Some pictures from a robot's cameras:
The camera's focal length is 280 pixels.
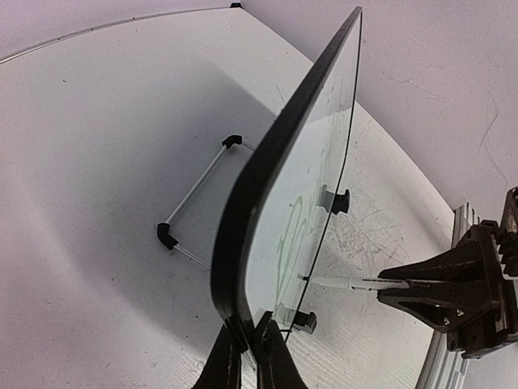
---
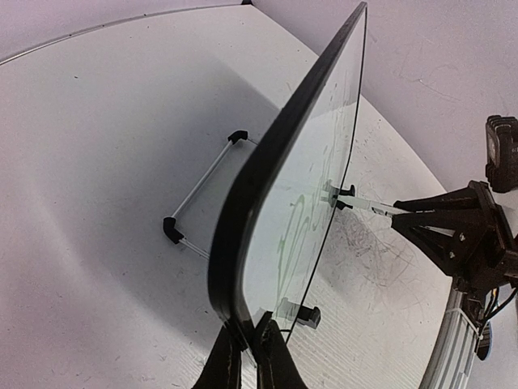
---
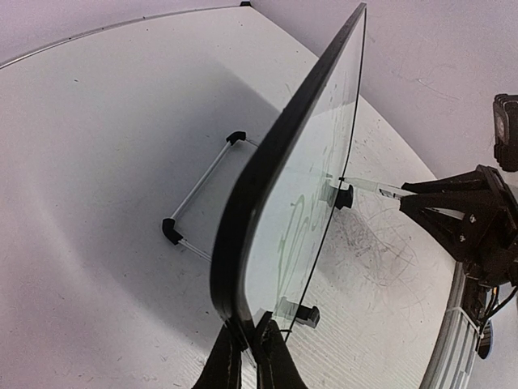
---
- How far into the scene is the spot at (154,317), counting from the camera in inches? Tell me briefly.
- Somewhere near 8.1 in.
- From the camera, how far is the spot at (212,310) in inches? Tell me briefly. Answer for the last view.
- 9.0 in.
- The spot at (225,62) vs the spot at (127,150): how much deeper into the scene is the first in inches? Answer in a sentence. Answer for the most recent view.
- The spot at (225,62) is farther by 5.6 in.
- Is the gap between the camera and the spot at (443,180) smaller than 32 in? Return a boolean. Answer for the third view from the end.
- True
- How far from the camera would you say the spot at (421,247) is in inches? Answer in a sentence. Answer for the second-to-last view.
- That's 8.4 in.
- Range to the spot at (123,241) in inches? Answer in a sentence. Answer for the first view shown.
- The depth is 8.9 in.
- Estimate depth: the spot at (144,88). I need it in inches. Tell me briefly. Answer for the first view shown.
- Estimated at 12.9 in.
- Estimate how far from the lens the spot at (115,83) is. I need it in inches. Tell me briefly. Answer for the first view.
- Around 12.3 in.
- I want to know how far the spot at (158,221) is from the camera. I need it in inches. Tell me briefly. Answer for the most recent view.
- Close to 9.8 in.
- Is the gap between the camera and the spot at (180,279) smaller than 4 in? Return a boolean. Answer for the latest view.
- False
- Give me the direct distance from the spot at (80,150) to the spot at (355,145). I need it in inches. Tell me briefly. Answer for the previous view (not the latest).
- Straight line: 15.8 in.
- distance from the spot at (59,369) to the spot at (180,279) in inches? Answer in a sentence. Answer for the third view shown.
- My estimate is 5.4 in.
